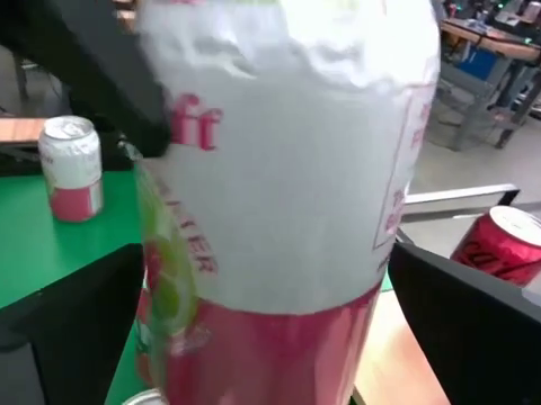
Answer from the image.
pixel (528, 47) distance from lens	268.0 centimeters.
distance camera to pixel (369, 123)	6.2 centimeters.
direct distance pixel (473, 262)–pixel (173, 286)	34.6 centimeters.
